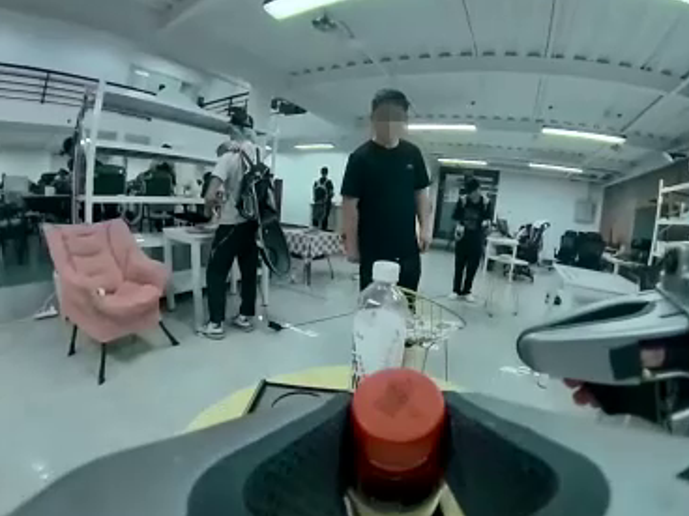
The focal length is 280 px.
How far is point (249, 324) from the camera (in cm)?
216.1
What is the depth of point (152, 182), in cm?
208.0
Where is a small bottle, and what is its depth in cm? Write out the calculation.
Location: (381, 318)
Edge pixels: (352, 324), (407, 324)
Apparent size = 407 - 352 = 55 px
Actual size ~ 6.2 cm
Depth = focal length * actual size / apparent size = 280 * 6.2 / 55 = 31.6 cm
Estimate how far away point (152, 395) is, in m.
1.203
